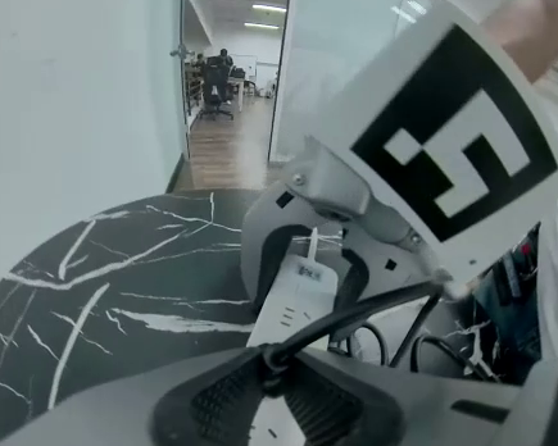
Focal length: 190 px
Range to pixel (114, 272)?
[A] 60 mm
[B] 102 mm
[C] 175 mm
C
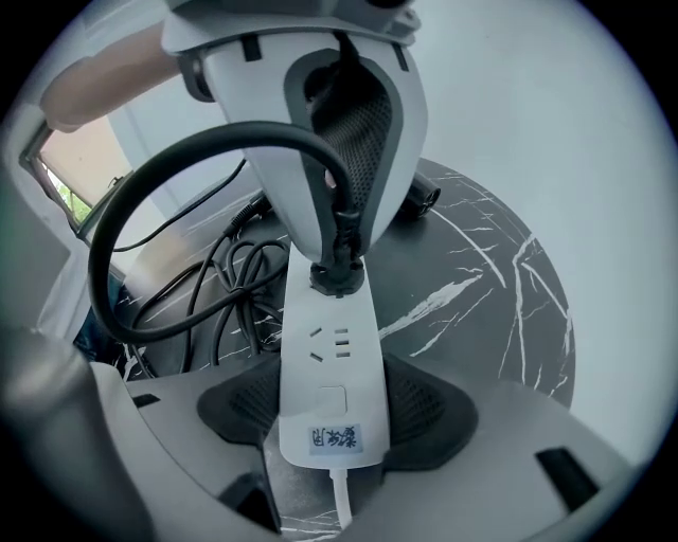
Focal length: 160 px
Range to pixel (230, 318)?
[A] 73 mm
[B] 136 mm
B
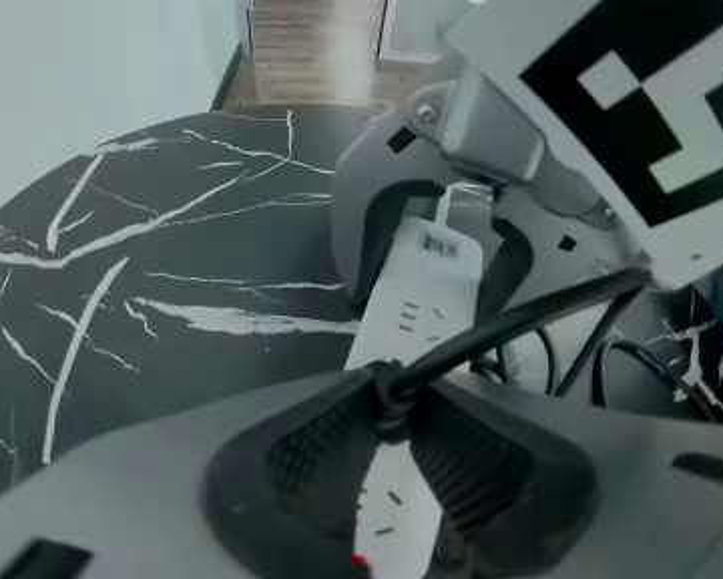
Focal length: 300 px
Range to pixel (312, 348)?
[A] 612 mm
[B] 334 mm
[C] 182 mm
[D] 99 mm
C
